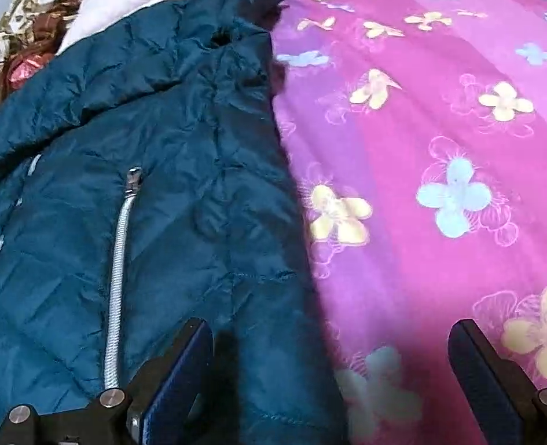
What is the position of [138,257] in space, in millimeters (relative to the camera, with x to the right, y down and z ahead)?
(-71, 18, 176)

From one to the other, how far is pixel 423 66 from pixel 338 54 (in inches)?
2.93

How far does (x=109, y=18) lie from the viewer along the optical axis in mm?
629

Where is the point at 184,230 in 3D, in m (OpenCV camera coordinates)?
(-0.044, 0.004, 0.172)

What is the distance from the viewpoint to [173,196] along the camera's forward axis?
19.1 cm

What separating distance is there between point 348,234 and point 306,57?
0.195m

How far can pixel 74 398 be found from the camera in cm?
13.7

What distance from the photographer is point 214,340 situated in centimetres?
13.5

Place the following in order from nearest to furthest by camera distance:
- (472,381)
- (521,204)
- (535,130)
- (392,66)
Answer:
1. (472,381)
2. (521,204)
3. (535,130)
4. (392,66)

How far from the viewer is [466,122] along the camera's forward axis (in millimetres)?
187

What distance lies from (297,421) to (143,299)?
0.295ft

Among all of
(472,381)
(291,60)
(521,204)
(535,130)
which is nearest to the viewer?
(472,381)

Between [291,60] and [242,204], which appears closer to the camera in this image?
[242,204]

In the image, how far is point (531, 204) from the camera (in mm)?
142

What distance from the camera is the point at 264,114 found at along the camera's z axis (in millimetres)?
216

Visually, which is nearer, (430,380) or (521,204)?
(430,380)

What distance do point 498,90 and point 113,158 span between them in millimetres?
282

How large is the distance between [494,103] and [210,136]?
0.180 m

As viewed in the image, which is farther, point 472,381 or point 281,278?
point 281,278

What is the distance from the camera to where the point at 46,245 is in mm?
202

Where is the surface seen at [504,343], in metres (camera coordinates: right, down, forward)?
(0.089, 0.048, 0.113)

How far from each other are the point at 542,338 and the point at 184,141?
8.52 inches

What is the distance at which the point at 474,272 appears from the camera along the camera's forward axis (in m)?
0.134
